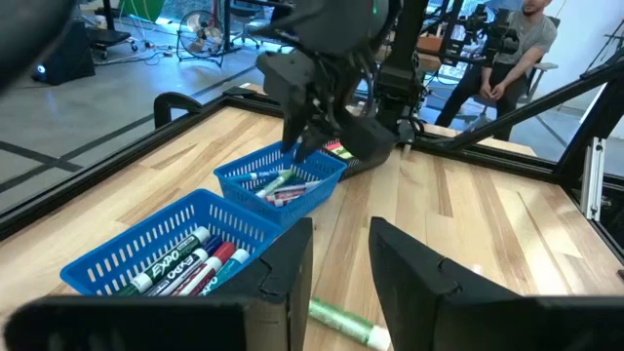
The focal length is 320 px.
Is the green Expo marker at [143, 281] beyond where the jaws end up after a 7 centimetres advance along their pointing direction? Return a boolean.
True

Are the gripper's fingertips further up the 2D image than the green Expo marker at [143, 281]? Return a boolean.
True

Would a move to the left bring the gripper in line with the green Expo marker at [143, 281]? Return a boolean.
True

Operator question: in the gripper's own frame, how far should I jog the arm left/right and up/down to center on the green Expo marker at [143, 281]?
16.9 centimetres left / 13.4 centimetres down

